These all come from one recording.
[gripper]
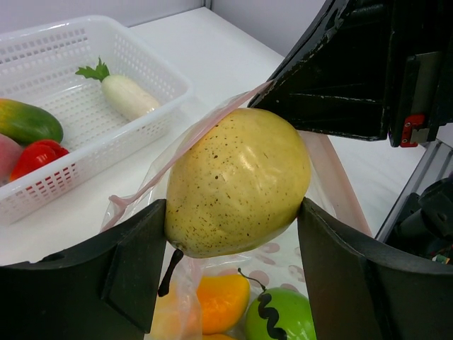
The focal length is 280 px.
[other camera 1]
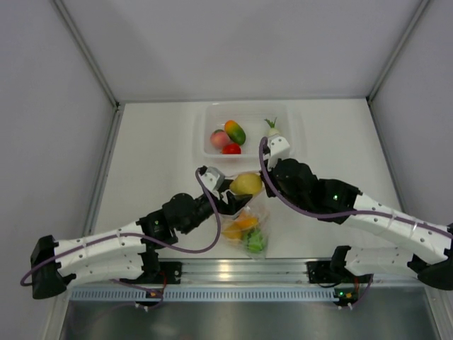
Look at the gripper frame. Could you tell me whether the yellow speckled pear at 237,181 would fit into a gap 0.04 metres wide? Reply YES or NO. NO
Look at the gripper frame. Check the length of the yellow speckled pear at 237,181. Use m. approximately 0.081 metres
